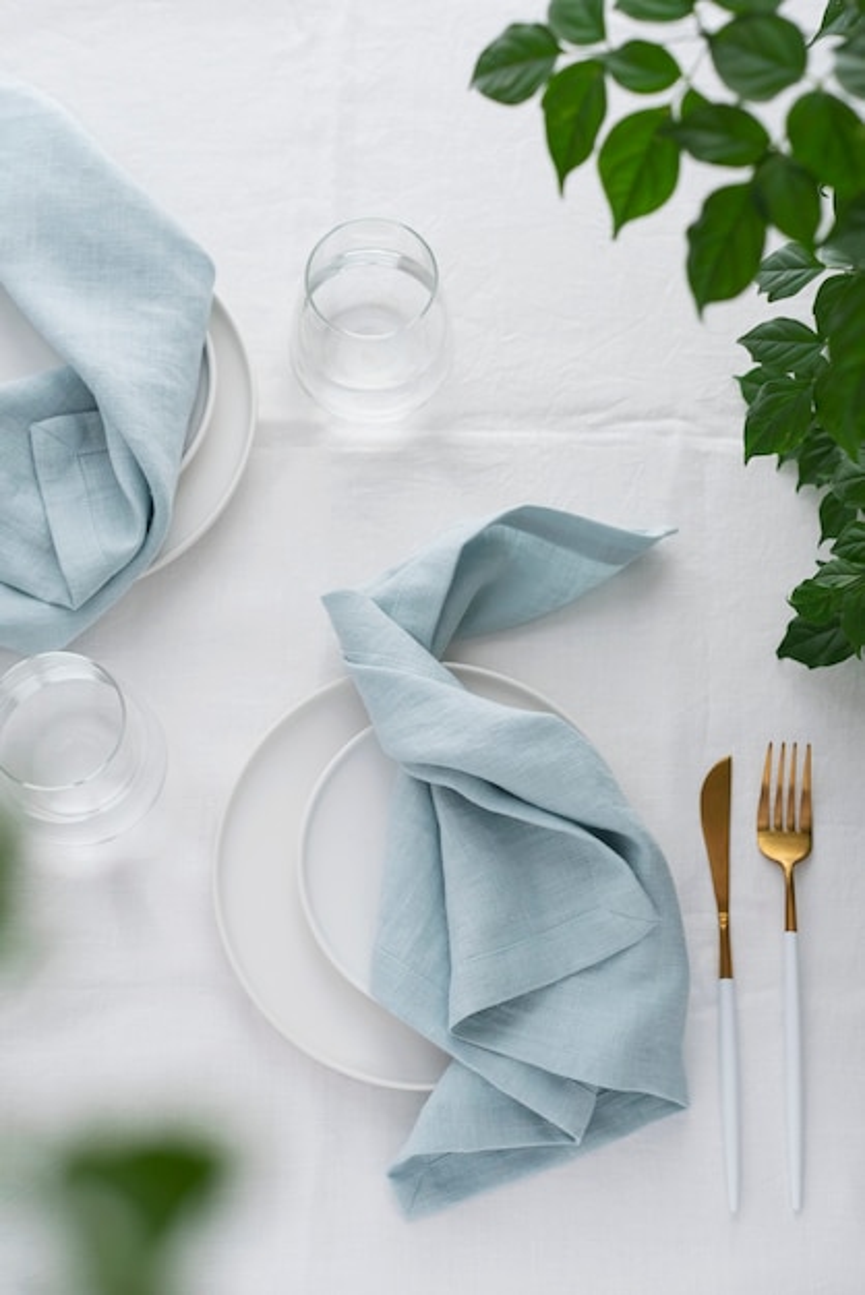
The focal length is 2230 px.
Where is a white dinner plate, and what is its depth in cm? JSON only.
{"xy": [280, 902], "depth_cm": 102.3}
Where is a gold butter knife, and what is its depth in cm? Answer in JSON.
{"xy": [725, 962], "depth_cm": 102.0}
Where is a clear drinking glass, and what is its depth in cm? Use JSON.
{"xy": [371, 321], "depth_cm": 110.7}
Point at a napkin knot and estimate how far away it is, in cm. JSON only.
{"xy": [512, 874], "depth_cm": 100.8}
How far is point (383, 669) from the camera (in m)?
1.014
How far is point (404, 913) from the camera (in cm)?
100.2
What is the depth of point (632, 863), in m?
1.018
